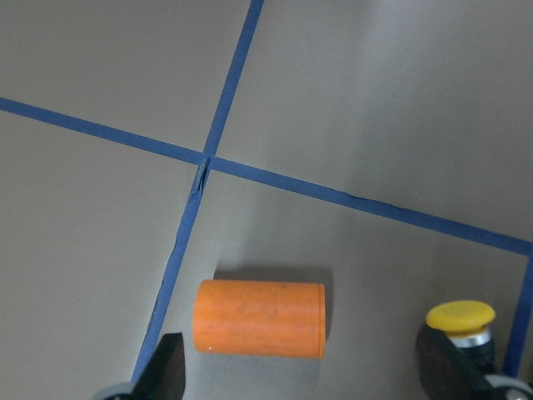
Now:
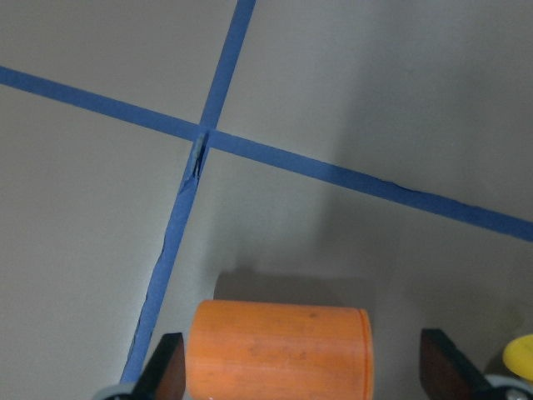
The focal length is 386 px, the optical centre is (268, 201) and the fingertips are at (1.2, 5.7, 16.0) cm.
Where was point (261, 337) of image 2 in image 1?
[246, 300]
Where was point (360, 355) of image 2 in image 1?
[315, 311]
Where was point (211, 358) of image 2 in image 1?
[209, 317]
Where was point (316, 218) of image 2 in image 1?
[290, 220]
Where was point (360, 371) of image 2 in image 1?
[315, 322]
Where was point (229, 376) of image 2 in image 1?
[223, 328]
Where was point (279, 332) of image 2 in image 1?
[259, 296]
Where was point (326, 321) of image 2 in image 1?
[293, 289]
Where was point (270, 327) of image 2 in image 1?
[252, 294]
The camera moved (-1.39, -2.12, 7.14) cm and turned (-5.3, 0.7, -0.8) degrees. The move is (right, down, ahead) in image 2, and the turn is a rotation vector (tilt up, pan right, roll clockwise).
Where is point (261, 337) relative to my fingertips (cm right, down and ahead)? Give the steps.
Same point in image 1: (246, 300)
Lens distortion: small
With the camera's turn undone = (246, 300) rotated by (5.3, -0.7, 0.8) degrees = (241, 262)
Shift in y = 262 - 337 = -75 px
Pixels from centre = 262 - 201 = 61 px
Depth = (focal length * move down - pixels from centre * move ahead) / shift = (386 * (-2.12) - 61 * 7.14) / (-75) = (-818.32 - 435.54) / (-75) = -1253.86 / (-75) = 16.7 cm
Right of the camera = (x - centre x) * depth / focal length = (261 - 268) * 16.7 / 386 = -0.3 cm
Down from the camera = (y - centre y) * depth / focal length = (337 - 201) * 16.7 / 386 = 5.9 cm
From the fingertips = (right, down, depth) - fingertips = (-0.3, 5.9, 16.7) - (1.2, 5.7, 16.0) = (-1.5, 0.2, 0.7) cm
Is that point where the fingertips would close? maybe
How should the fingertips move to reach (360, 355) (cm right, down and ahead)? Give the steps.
Same point in image 1: (315, 311)
Lens distortion: small
With the camera's turn undone = (315, 311) rotated by (5.3, -0.7, 0.8) degrees = (308, 274)
Shift in y = 274 - 355 = -81 px
Pixels from centre = 274 - 201 = 73 px
Depth = (focal length * move down - pixels from centre * move ahead) / shift = (386 * (-2.12) - 73 * 7.14) / (-81) = (-818.32 - 521.22) / (-81) = -1339.54 / (-81) = 16.5 cm
Right of the camera = (x - centre x) * depth / focal length = (360 - 268) * 16.5 / 386 = 3.9 cm
Down from the camera = (y - centre y) * depth / focal length = (355 - 201) * 16.5 / 386 = 6.6 cm
From the fingertips = (right, down, depth) - fingertips = (3.9, 6.6, 16.5) - (1.2, 5.7, 16.0) = (2.7, 0.9, 0.5) cm
Is that point where the fingertips would close? maybe
